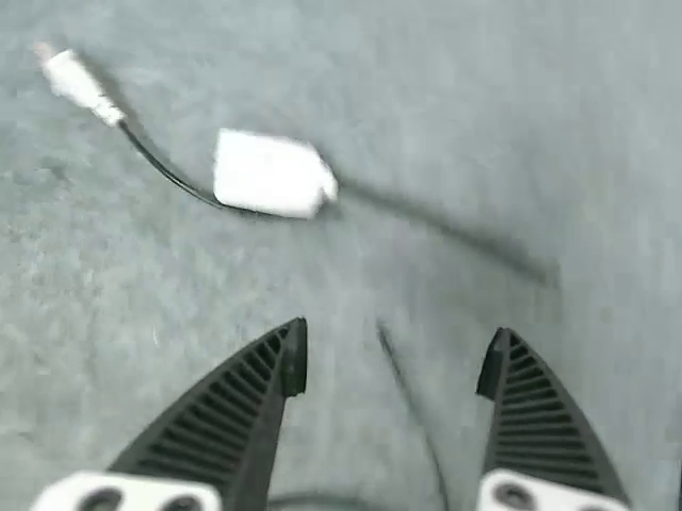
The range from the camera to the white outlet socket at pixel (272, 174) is 25.5 centimetres.
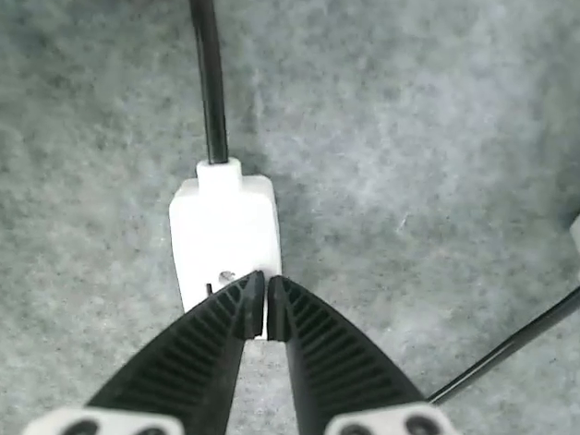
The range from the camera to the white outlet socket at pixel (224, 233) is 11.6 centimetres.
